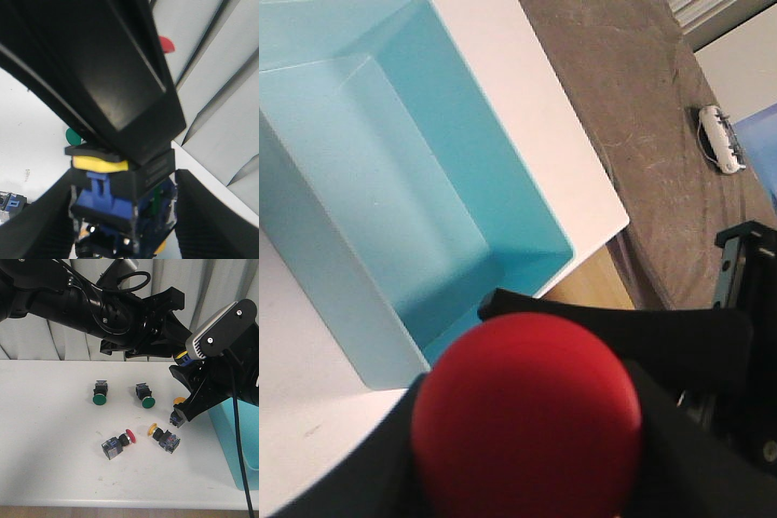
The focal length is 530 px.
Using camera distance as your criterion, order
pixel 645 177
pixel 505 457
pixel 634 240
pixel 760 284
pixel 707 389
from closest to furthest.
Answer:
pixel 505 457, pixel 707 389, pixel 760 284, pixel 634 240, pixel 645 177

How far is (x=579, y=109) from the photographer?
94.8cm

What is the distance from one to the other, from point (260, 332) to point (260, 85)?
0.224 meters

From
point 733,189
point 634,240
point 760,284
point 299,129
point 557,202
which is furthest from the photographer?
point 733,189

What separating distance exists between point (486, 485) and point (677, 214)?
1.125 metres

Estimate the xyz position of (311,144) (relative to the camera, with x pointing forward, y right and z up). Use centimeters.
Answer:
(50.6, -19.5, 10.9)

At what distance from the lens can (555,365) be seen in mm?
82

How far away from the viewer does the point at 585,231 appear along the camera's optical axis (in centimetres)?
82.3

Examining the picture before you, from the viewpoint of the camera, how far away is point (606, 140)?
992 millimetres

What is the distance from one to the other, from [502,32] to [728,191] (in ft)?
2.904

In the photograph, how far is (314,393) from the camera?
0.445 meters

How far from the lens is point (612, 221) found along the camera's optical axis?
895 millimetres

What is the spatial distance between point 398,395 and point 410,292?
10.0 centimetres

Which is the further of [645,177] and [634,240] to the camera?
[645,177]

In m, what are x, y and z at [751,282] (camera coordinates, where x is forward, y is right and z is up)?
(0.187, 0.083, -0.008)

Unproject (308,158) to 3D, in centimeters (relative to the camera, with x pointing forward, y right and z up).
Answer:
(49.9, -19.5, 9.4)

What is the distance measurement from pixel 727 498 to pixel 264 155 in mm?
409

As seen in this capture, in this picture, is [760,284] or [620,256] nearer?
[760,284]

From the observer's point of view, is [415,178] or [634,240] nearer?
[415,178]

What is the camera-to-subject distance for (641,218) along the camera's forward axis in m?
1.011

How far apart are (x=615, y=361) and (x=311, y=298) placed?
0.415 m

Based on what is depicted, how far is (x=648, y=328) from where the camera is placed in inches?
7.64

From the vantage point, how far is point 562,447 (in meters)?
0.080
